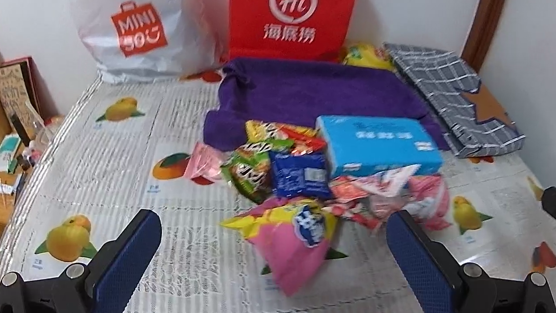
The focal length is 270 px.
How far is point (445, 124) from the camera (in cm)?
41.5
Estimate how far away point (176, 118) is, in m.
0.40
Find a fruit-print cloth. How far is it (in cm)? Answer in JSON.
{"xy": [110, 181], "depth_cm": 28.8}
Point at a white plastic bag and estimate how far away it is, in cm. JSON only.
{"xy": [133, 3], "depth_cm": 36.5}
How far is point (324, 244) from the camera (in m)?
0.22
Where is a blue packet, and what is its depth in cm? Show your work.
Position in the image: (300, 175)
Endpoints: (270, 175), (327, 176)
Apparent span = sqrt((327 - 270)**2 + (176 - 175)**2) = 57 px
Real span ~ 5.8 cm
Distance = focal length * real span / apparent span = 270 * 5.8 / 57 = 27.5 cm
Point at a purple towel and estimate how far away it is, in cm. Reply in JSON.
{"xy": [315, 92], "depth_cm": 48.9}
